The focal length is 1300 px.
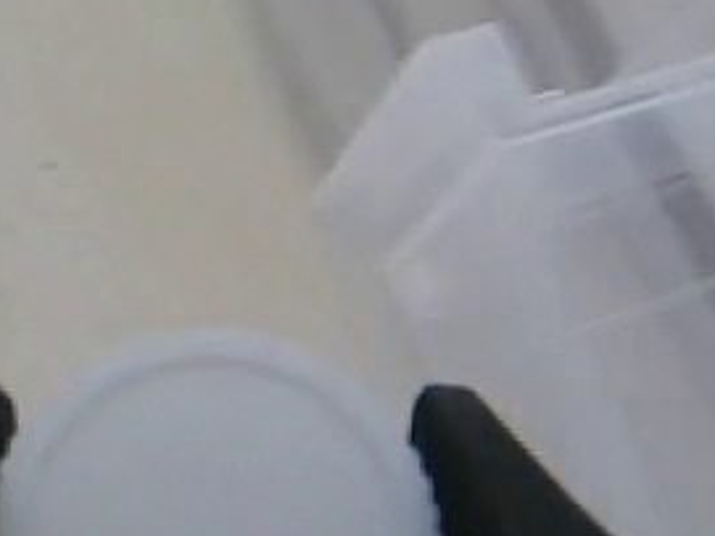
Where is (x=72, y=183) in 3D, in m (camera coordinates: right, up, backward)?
(-0.100, 0.029, -0.448)

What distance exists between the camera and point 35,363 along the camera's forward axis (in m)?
0.42

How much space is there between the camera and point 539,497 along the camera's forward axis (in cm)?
10.0

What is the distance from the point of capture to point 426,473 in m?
0.11

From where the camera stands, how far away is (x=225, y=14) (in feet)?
1.63

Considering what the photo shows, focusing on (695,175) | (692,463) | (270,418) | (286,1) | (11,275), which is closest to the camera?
(270,418)

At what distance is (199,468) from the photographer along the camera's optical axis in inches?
3.89

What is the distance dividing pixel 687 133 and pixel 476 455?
0.24m

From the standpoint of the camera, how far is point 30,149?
448 millimetres

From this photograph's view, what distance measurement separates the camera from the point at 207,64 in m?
0.48

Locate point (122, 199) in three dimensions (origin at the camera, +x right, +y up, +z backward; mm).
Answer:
(-82, 24, -452)

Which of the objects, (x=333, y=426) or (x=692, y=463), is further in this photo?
(x=692, y=463)

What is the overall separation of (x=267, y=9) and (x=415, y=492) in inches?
16.37

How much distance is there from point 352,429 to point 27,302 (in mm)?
342

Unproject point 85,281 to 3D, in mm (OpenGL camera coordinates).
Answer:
(-92, -5, -437)

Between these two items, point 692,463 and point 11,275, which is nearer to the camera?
point 692,463

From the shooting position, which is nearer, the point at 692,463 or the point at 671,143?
the point at 671,143

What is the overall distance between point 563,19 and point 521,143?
110 mm

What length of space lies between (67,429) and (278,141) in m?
0.39

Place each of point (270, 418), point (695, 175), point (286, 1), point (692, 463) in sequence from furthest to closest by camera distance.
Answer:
point (286, 1) → point (692, 463) → point (695, 175) → point (270, 418)

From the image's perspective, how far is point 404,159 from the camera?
0.27 meters

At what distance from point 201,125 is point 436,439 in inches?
14.85

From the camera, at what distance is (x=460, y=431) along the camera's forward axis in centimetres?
11.0
